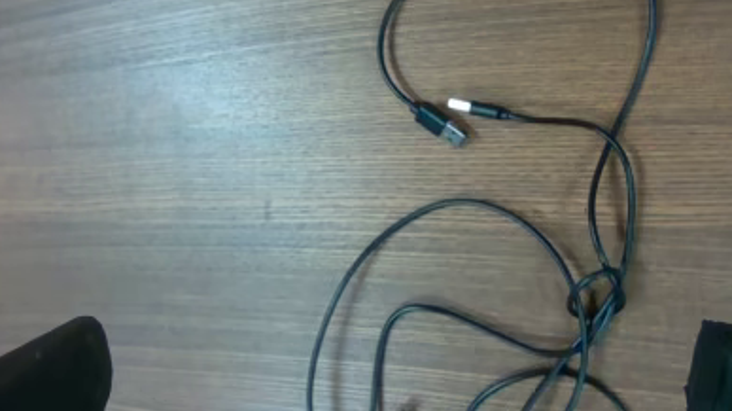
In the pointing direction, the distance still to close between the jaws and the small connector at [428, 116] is 9 in.
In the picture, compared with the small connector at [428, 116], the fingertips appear lower.
